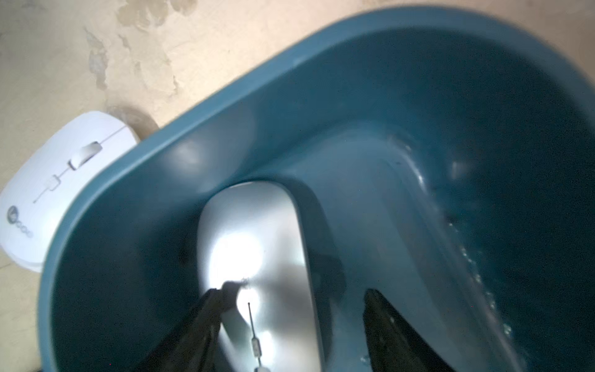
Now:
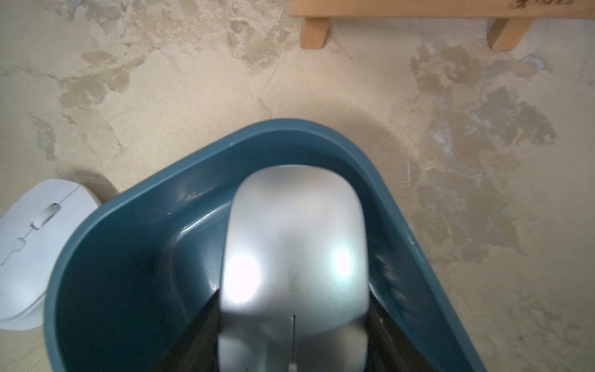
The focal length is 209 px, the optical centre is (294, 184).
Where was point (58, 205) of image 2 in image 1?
[98, 145]
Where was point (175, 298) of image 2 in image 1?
hidden
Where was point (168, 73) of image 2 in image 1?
out of view
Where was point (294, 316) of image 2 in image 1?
moved
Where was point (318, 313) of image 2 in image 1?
moved
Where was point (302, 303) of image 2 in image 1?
moved
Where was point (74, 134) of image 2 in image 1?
[127, 61]
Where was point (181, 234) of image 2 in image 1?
hidden
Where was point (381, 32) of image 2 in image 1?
out of view
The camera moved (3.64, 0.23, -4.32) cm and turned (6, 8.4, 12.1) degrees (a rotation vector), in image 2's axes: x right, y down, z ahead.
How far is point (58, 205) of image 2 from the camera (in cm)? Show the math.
In image 1: (98, 145)
Lens distortion: small
Corrected for the turn = (98, 145) rotated by (-6, -8.4, -12.1) degrees = (30, 215)
Parallax in x = 30 - 58 = -28 px
Pixels from centre = 30 - 294 = -264 px
Depth = (focal length * move right - pixels from centre * move ahead) / parallax = (209 * 3.64 - (-264) * (-4.32)) / (-28) = (760.76 - 1140.48) / (-28) = -379.72 / (-28) = 13.6 cm
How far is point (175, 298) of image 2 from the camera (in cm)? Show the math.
In image 1: hidden, so can't triangulate
Estimated depth ~ 14.8 cm
